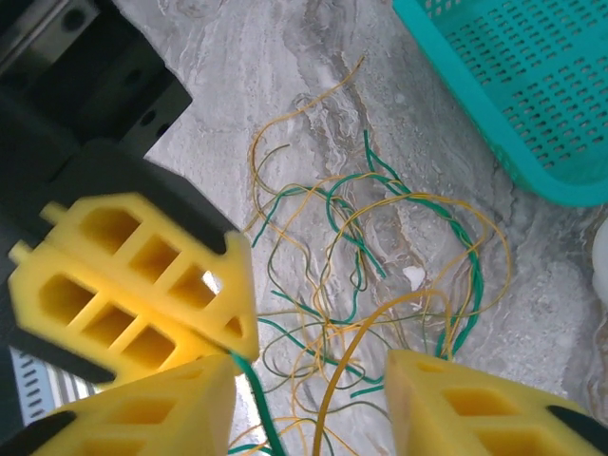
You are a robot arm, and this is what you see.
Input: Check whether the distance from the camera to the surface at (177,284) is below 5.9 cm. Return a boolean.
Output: False
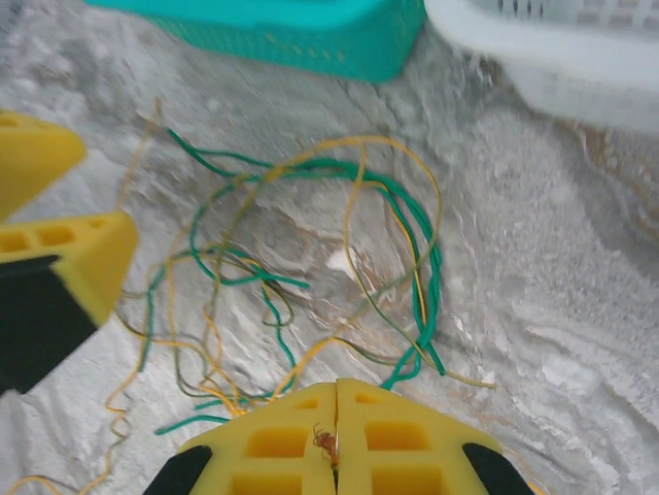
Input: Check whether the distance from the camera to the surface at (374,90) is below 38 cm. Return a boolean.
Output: True
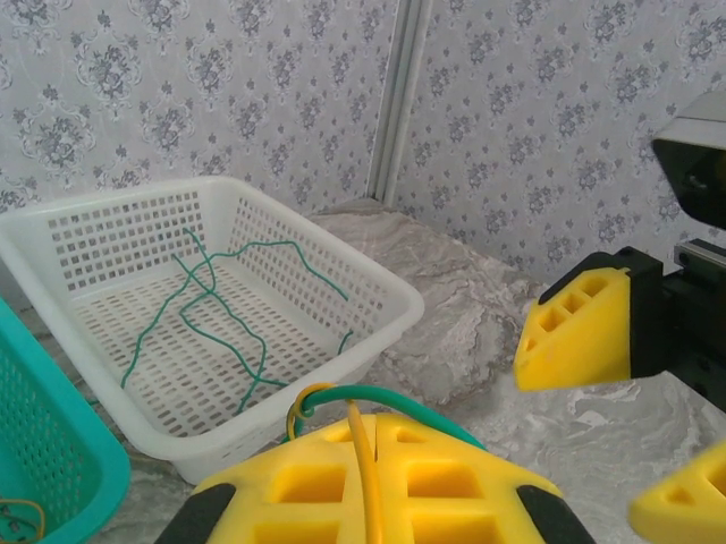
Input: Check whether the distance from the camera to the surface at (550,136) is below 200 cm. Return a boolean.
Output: True
